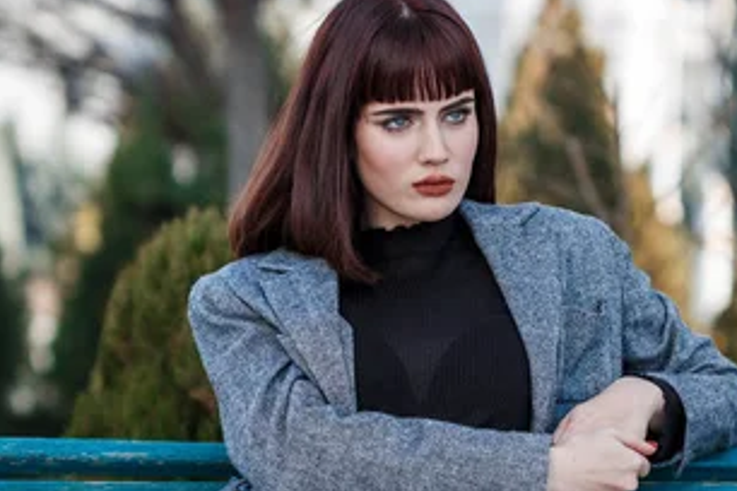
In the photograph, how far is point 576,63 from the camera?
34.7 feet

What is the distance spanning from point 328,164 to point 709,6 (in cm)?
4064

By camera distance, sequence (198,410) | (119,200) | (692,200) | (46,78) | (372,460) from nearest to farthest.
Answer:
(372,460)
(198,410)
(692,200)
(119,200)
(46,78)

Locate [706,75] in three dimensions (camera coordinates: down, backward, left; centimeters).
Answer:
(-236, -3224, -470)

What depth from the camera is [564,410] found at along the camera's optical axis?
3.49m

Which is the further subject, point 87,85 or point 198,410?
point 87,85

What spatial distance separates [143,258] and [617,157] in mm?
1920

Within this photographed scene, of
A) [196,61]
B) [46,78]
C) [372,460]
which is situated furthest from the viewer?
[46,78]

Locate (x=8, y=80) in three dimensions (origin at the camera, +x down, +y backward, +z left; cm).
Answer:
(-341, -4805, 744)

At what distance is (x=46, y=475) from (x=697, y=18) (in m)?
39.4

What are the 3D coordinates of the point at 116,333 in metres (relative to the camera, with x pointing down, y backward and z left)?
(0.20, -5.26, 0.57)

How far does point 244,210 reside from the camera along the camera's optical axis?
3629mm

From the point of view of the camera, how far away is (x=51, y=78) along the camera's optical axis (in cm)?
1826

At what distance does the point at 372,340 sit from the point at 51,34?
1519cm

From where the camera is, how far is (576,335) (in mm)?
3534

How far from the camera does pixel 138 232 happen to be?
1321cm

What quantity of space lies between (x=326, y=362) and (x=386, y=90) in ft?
1.38

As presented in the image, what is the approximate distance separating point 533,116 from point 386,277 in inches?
296

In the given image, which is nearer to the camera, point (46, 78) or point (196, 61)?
point (196, 61)

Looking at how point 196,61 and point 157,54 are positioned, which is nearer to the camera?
point 196,61

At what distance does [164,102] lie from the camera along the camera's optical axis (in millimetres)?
16245

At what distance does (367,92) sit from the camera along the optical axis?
3482mm

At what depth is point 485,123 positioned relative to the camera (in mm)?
3611
